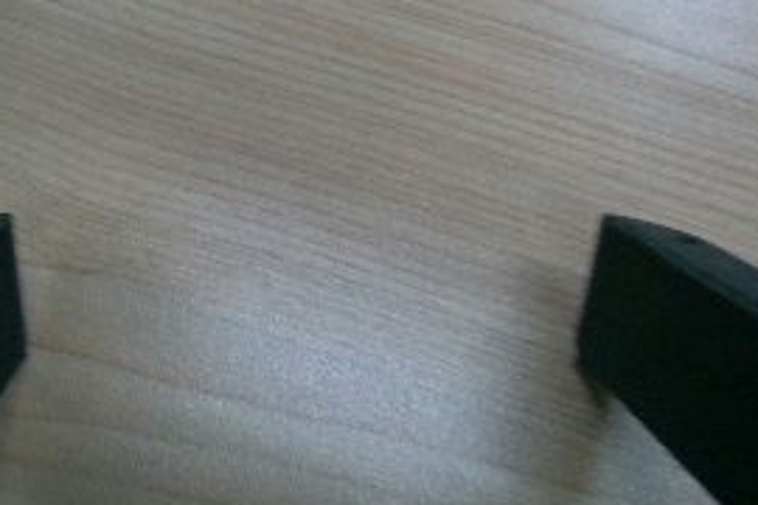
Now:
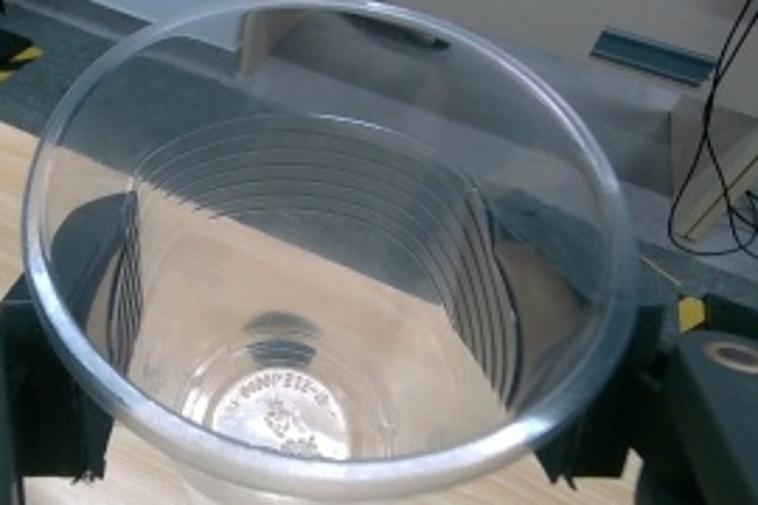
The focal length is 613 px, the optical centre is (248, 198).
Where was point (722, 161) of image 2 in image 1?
out of view
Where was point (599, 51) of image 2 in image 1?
out of view
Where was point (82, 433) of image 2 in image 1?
on the gripper
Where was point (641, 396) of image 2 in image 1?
on the gripper
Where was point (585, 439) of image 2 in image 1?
on the gripper
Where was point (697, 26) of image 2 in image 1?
out of view
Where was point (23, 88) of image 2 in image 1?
out of view
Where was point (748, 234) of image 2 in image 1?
out of view
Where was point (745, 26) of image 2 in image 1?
out of view
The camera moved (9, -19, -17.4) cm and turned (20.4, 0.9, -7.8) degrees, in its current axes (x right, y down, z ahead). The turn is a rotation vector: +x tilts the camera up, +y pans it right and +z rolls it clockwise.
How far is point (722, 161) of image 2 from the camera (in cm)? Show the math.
In image 1: out of view, so can't triangulate
Depth by eye ≈ 129.6 cm
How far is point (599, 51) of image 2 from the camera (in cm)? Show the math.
In image 1: out of view, so can't triangulate
Depth by eye ≈ 127.0 cm
